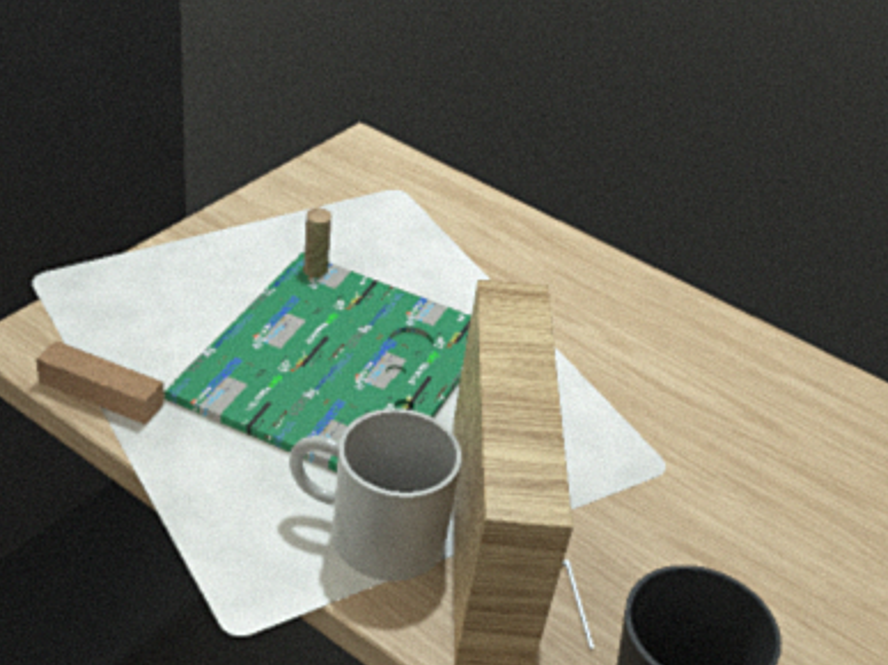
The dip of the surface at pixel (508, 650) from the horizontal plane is 90 deg.
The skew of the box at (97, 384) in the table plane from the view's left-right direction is 22 deg.
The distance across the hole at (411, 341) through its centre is 3.8 centimetres.
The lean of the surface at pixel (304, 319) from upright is 90 deg.
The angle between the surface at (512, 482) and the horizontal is 0 deg.
